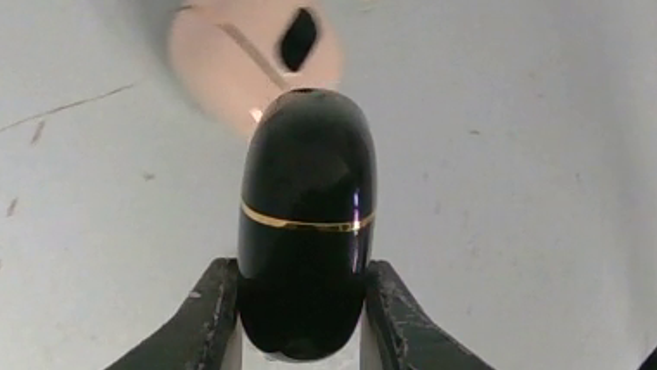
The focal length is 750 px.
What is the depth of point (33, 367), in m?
0.19
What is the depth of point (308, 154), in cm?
11.7
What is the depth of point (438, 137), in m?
0.30
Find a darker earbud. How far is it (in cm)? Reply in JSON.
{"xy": [308, 192], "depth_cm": 11.5}
